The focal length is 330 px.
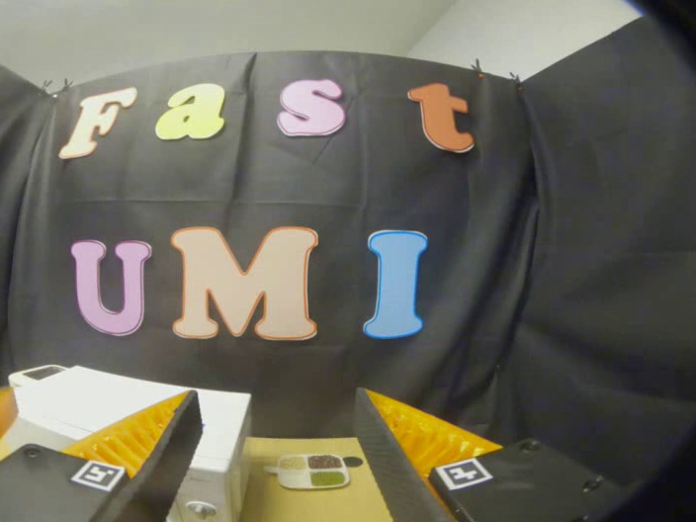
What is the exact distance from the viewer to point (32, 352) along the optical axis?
0.604 m

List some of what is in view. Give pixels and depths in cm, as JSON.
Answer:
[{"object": "microwave oven", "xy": [222, 458], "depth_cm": 31.0}, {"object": "small divided dish", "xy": [311, 470], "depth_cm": 58.0}]

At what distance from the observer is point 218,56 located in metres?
0.761

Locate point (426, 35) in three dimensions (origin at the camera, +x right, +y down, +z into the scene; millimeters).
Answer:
(611, -1609, 1503)

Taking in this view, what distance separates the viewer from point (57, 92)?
681mm

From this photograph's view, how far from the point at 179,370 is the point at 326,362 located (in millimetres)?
390

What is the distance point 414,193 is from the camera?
821mm

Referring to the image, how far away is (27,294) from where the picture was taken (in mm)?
613

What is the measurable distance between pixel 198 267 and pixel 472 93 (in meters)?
1.053

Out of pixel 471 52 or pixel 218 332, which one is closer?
pixel 218 332

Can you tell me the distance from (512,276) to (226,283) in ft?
2.615

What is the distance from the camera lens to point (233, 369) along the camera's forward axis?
2.381 feet

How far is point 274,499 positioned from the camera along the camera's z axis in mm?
459

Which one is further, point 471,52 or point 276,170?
point 471,52

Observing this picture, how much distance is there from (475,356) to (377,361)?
0.304 meters

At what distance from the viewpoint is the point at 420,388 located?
80.9 cm

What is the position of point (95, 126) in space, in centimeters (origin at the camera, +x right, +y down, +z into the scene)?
(-77.0, -50.2, 67.9)
